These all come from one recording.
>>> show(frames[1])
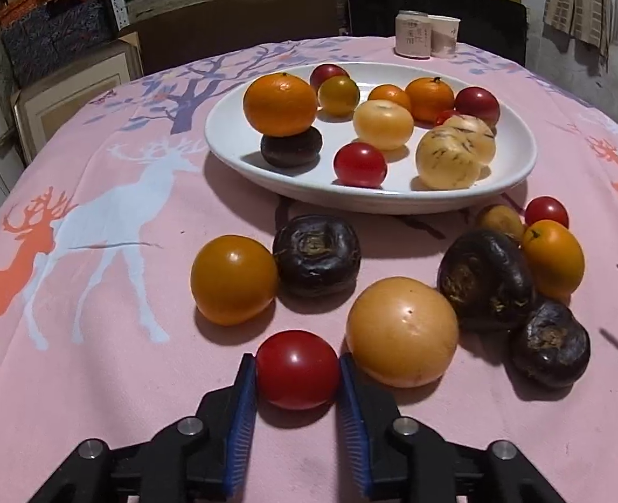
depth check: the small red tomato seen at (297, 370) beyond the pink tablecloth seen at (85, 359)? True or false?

false

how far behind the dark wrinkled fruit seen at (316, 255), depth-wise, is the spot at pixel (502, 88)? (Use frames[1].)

around 244 mm

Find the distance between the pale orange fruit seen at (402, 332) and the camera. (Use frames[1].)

around 104 mm

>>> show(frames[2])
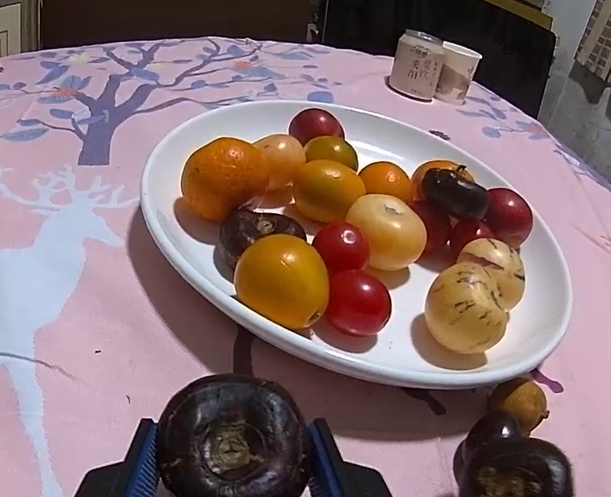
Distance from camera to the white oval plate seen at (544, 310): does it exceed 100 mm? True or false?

true

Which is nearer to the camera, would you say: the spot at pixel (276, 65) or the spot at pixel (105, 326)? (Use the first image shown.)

the spot at pixel (105, 326)

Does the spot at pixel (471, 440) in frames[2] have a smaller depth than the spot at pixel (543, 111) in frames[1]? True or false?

true

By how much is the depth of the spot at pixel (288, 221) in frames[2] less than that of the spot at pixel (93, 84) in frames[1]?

802 mm

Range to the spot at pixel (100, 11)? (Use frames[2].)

around 1079 mm

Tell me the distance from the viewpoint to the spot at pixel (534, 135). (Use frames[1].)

around 278 mm

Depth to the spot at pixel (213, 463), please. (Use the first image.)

around 63 mm

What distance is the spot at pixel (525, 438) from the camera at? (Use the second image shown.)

around 129 mm

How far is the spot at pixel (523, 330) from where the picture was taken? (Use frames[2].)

around 214 mm

